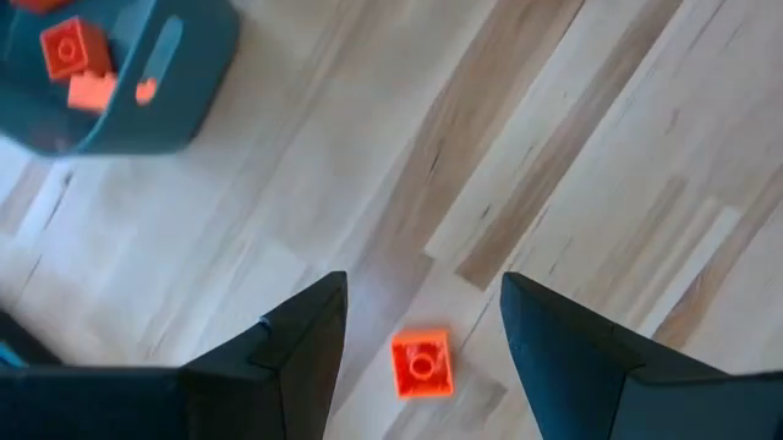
Wrist camera up/down from the tool axis toward the red-orange block at pixel (421, 364) - Down.
TCP approach distance the red-orange block at pixel (421, 364) - 3.4in.
